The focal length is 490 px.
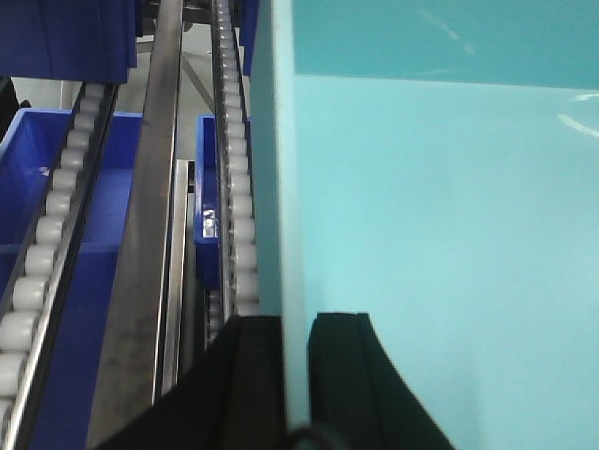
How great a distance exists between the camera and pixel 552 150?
231 millimetres

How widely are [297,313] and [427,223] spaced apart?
0.132 metres

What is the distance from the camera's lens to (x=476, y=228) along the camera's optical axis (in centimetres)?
21.7

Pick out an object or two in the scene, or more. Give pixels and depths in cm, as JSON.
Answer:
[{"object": "light turquoise plastic bin", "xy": [459, 237], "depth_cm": 21.5}]

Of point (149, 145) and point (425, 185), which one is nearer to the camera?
point (425, 185)

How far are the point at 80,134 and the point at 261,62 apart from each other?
0.452m

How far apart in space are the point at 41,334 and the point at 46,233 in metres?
0.106

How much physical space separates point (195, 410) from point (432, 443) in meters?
0.036

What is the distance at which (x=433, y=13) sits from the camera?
22.6cm

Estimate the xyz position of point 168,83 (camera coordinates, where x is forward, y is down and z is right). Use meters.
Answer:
(0.625, -0.183, -0.169)

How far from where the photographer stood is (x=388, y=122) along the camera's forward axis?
0.753 ft

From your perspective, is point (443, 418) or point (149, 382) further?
point (149, 382)

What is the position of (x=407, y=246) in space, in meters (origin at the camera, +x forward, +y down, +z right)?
(0.212, 0.009, 0.046)

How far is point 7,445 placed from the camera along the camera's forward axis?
0.302m

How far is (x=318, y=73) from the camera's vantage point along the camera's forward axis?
0.241m

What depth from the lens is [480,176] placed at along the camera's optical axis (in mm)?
222

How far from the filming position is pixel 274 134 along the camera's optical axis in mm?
124

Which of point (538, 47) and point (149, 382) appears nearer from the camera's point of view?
point (538, 47)
